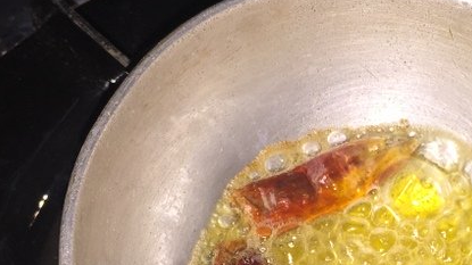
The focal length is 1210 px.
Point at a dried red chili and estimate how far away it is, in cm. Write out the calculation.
Pixel: (321, 183)
Endpoints: (248, 213), (414, 142)
Apparent size = √((414 − 248)² + (213 − 142)²) = 181 px
Physical size ≈ 4.0 cm
Depth = focal length × physical size / apparent size = 1210 × 4.0 / 181 = 26.7 cm
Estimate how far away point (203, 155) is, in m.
0.270
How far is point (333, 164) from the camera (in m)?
0.271
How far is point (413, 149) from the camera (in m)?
0.279
